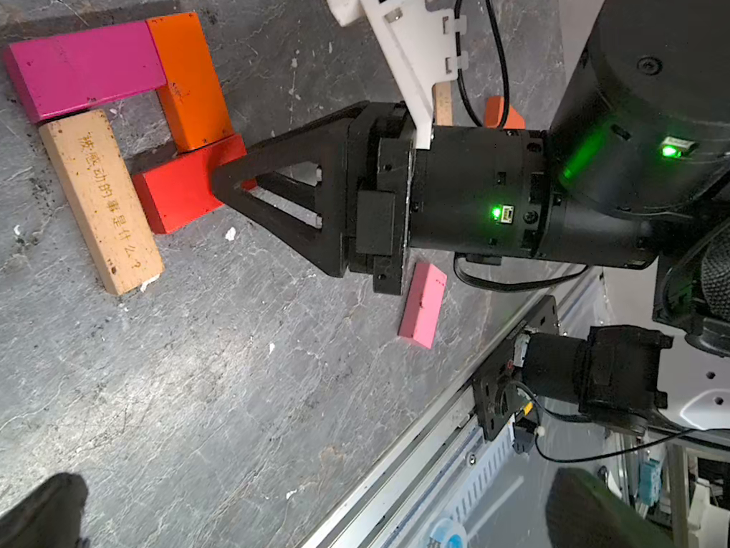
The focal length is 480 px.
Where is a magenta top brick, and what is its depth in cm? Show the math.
Pixel: (74, 71)
Edge pixels: (15, 86), (154, 46)
Size in the image = √((154 - 15)² + (86 - 46)²) = 145 px
True size ≈ 6.2 cm
Depth = focal length × true size / size in the image = 480 × 6.2 / 145 = 20.5 cm
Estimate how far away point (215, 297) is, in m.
0.268
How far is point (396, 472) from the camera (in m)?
0.387
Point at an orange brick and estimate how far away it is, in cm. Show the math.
Pixel: (189, 98)
Edge pixels: (161, 87), (215, 71)
Size in the image = √((215 - 161)² + (87 - 71)²) = 56 px
True size ≈ 3.0 cm
Depth = focal length × true size / size in the image = 480 × 3.0 / 56 = 25.7 cm
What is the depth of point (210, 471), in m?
0.267
